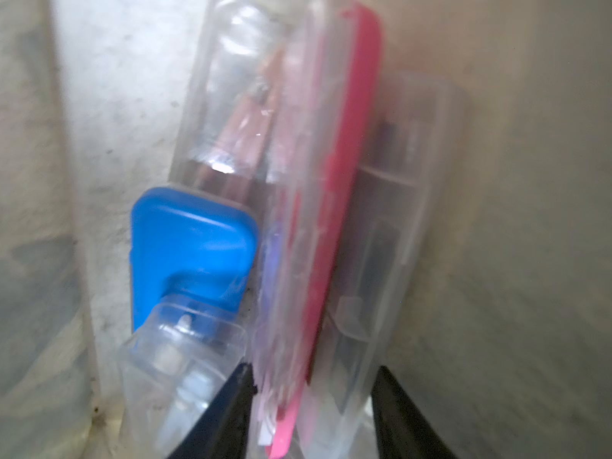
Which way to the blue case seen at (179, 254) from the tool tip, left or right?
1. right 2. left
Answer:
2
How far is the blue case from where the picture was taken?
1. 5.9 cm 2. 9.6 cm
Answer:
2
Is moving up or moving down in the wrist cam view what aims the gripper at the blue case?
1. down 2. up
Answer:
2
